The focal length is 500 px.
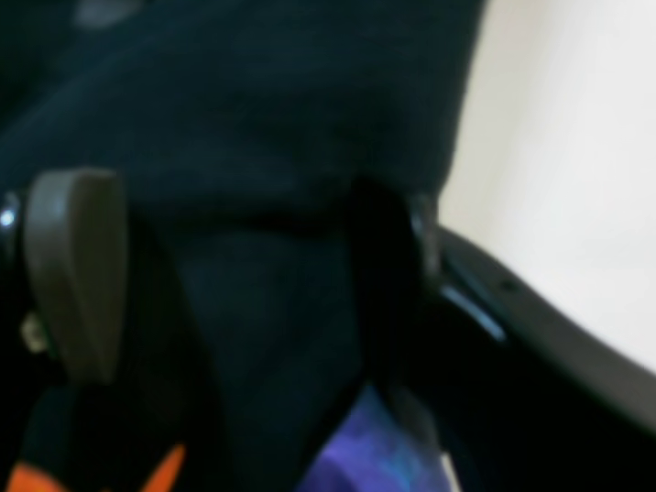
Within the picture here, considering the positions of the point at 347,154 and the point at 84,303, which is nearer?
the point at 84,303

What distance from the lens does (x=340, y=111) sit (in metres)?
0.140

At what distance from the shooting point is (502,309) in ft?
0.243

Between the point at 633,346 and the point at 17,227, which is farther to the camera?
the point at 633,346

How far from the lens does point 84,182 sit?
81 mm

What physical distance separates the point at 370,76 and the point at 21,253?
0.332 ft

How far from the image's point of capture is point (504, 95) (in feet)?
0.547

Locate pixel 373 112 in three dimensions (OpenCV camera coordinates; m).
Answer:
(0.011, -0.036, 0.141)

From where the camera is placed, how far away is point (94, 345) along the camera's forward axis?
85 mm

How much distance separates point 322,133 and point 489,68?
64mm

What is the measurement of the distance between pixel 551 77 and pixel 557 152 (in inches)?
0.98

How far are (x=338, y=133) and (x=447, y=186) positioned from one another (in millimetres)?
36

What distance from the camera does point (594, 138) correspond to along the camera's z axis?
164mm

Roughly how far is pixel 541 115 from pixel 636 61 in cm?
3.3

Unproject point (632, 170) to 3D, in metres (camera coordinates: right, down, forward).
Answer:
(0.085, -0.021, 0.161)

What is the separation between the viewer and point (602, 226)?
15.7cm

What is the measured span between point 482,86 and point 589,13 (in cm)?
4.2

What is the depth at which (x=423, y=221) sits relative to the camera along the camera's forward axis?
8.5cm

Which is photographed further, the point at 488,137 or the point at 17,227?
the point at 488,137

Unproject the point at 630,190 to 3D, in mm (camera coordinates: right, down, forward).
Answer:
(84, -16, 160)

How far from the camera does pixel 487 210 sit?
15.9 cm
